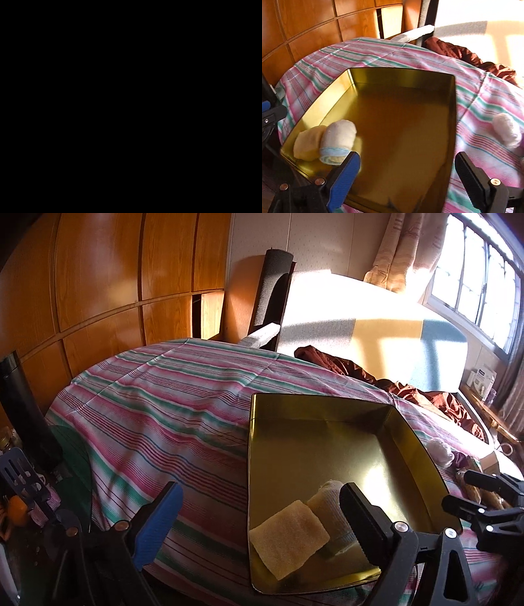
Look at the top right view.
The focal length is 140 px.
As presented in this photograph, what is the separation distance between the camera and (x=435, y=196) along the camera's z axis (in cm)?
16.0

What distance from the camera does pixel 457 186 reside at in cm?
16.5

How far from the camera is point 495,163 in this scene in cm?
17.3

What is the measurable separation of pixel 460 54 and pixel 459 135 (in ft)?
1.381

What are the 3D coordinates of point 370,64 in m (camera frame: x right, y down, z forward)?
(-0.081, -0.147, 0.469)

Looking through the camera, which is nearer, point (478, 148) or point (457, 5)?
point (478, 148)

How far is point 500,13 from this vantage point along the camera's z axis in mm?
517

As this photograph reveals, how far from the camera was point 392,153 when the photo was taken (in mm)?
222

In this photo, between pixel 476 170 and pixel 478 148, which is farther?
pixel 478 148

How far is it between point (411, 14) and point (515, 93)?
130.9 cm

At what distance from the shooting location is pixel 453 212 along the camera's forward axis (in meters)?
0.138

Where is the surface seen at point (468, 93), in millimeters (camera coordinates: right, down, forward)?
(181, -33, 301)

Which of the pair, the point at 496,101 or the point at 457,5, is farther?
the point at 457,5

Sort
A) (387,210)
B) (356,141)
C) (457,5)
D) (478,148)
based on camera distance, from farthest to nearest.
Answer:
(457,5) → (356,141) → (478,148) → (387,210)

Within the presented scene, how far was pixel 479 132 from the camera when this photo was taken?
0.749ft

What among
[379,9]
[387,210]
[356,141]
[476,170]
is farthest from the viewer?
[379,9]

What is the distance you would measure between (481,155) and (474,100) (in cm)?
13.8

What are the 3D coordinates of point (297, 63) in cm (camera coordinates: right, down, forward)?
(-57.9, -26.1, 67.2)

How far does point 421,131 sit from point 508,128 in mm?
163

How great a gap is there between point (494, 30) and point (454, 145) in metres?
0.878

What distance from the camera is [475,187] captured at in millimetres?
63

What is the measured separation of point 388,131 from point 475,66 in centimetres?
36.2

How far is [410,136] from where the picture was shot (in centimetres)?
24.1
